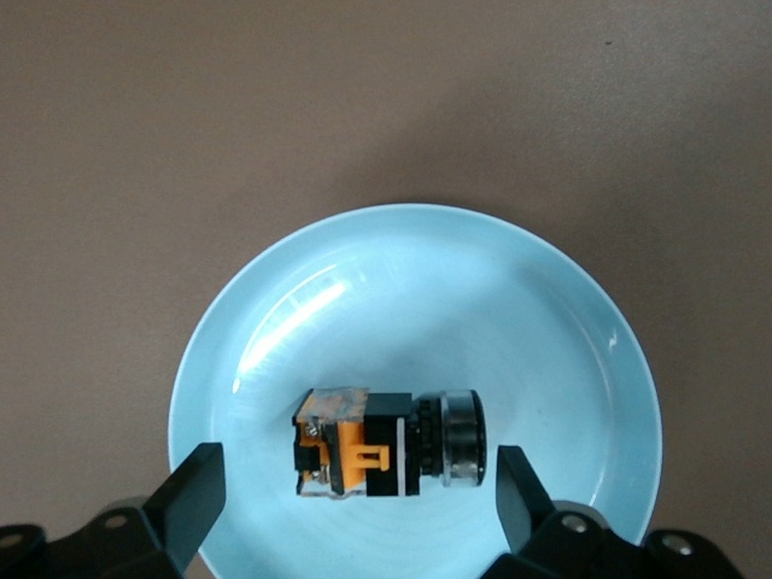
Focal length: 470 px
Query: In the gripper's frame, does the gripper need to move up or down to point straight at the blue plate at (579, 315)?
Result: up
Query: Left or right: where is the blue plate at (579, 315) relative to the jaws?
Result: right
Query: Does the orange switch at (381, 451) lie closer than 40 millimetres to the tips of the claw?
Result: yes
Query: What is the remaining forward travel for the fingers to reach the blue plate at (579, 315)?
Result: 14 millimetres
